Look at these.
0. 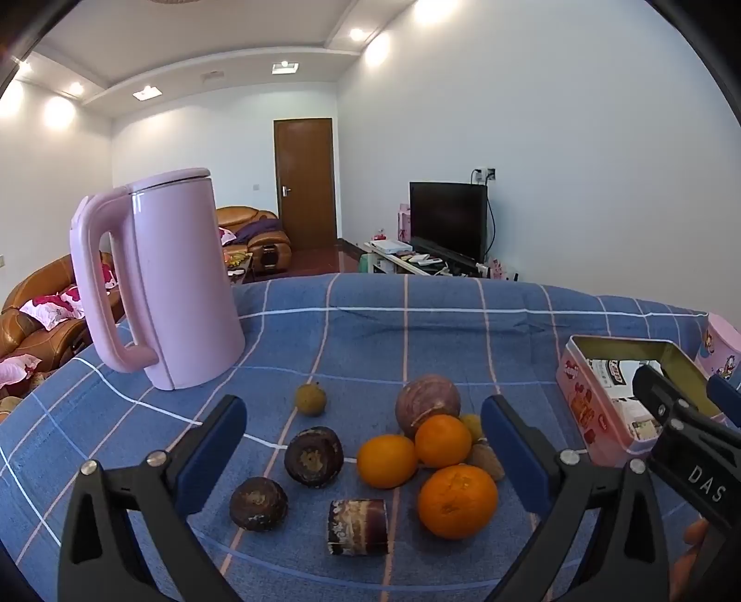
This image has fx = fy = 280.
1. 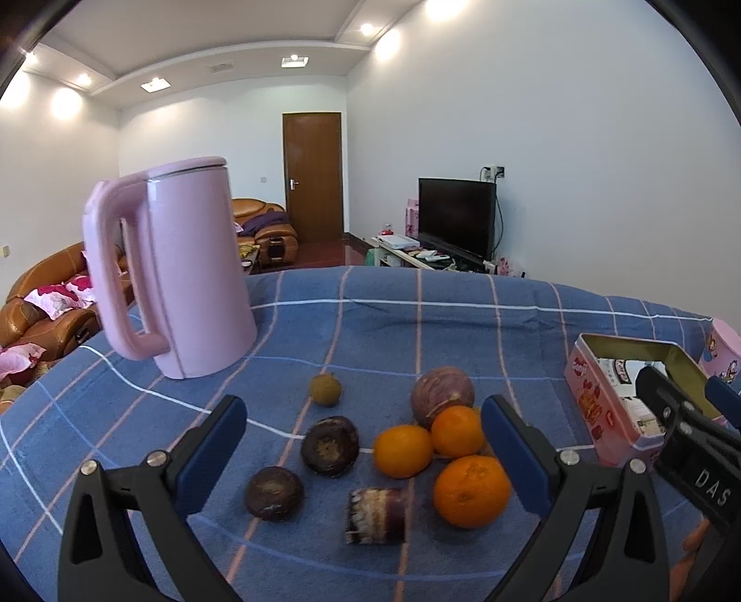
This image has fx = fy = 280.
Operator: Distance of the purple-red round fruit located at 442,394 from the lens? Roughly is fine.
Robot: 182 millimeters
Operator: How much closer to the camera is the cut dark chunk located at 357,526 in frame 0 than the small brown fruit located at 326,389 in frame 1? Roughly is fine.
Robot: 109 millimeters
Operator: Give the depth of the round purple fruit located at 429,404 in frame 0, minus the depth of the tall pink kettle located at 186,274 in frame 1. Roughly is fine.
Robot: -44 millimeters
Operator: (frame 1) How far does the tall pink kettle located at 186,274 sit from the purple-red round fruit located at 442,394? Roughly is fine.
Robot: 238 millimeters
